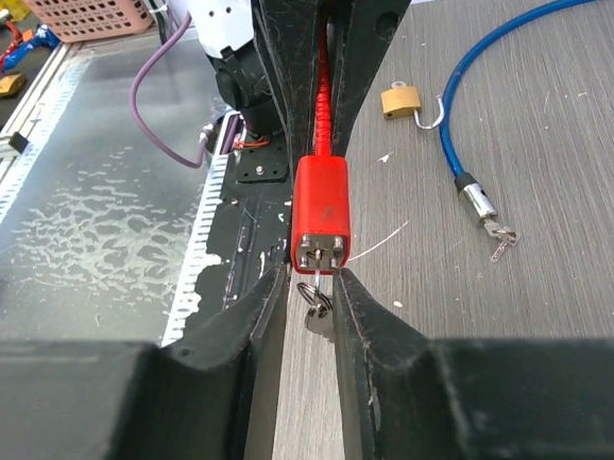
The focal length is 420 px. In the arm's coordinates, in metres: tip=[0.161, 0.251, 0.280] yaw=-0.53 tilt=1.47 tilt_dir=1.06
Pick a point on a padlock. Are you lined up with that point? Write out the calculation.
Padlock: at (399, 99)
Going straight down, the gripper lands at: (309, 275)
Gap right in the image ≈ 0.067 m
Gap up in the image ≈ 0.367 m
Image right, in the arm's axes = (cos(yaw), sin(yaw)) = (cos(-0.53), sin(-0.53)) = (0.863, -0.506)
Image up, in the arm's axes = (-sin(yaw), cos(yaw)) = (0.506, 0.863)
Move = gap right · image right + gap up · image up = 0.067 · (0.863, -0.506) + 0.367 · (0.506, 0.863) = (0.244, 0.283) m
Target = tip + move = (0.161, 0.251) + (0.244, 0.283) = (0.405, 0.534) m
Distance to move = √(0.244² + 0.283²) = 0.374 m
Lined up (within 0.02 m)? 0.374 ≥ 0.02, so no
